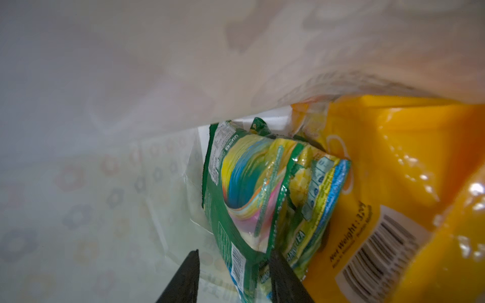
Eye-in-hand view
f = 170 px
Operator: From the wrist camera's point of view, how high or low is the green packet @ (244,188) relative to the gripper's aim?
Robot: up: 1.9 centimeters
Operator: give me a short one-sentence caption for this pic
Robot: two crumpled, colourful wrappers lie against a pale surface, with dark gripper tips at the bottom edge.
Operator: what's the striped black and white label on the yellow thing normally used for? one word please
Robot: scanning
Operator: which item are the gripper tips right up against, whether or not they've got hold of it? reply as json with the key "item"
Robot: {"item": "crumpled green wrapper"}
